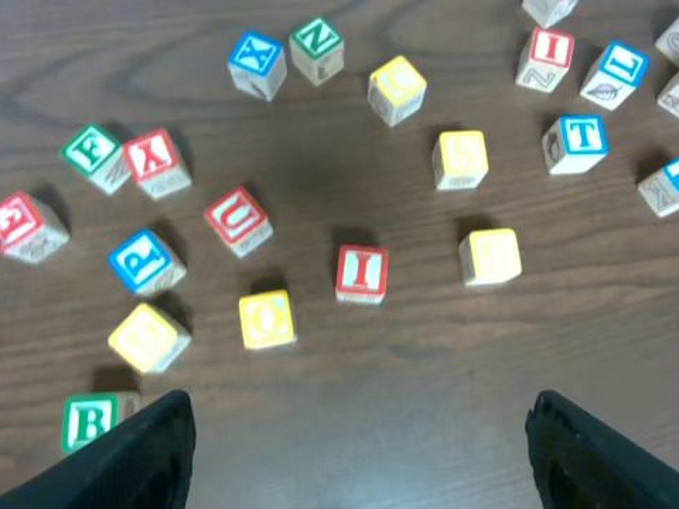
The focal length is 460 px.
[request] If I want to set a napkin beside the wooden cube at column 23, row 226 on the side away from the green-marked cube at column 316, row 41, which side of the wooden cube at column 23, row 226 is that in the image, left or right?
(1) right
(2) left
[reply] 2
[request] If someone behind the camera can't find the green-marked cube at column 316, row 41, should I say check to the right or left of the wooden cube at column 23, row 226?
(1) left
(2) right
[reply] 2
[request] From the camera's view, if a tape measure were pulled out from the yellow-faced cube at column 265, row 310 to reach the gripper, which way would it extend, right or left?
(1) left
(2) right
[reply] 2
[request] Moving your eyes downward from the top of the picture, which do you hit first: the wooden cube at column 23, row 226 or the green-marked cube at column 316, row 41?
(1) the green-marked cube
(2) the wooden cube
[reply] 1
